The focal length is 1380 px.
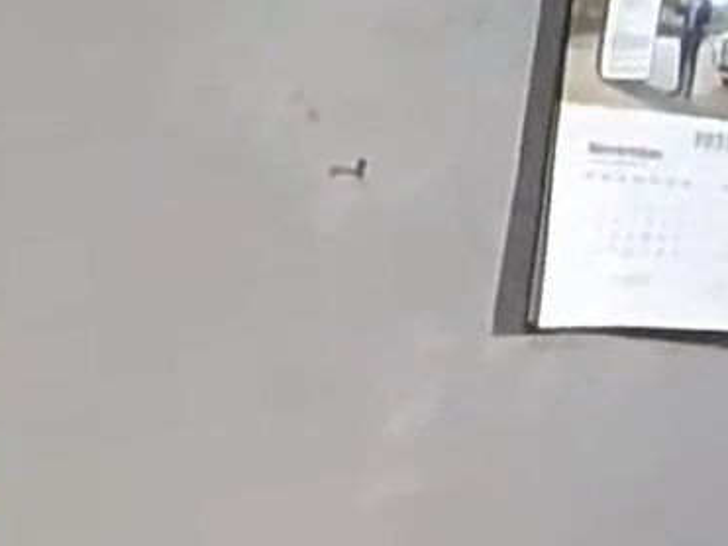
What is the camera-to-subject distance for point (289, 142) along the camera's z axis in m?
1.048

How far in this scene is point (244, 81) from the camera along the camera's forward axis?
3.352 ft

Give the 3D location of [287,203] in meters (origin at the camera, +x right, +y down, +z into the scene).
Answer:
(-0.057, -0.053, 1.067)

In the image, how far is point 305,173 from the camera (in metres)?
1.059

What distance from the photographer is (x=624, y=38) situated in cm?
110.3

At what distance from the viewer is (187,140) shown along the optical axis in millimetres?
1028

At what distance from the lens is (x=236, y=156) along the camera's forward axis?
1.044m

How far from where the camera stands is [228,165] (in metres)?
1.045

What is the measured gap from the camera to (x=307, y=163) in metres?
1.057

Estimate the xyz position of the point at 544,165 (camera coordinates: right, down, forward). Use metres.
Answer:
(0.149, -0.088, 1.132)

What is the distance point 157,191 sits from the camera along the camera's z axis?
3.395ft
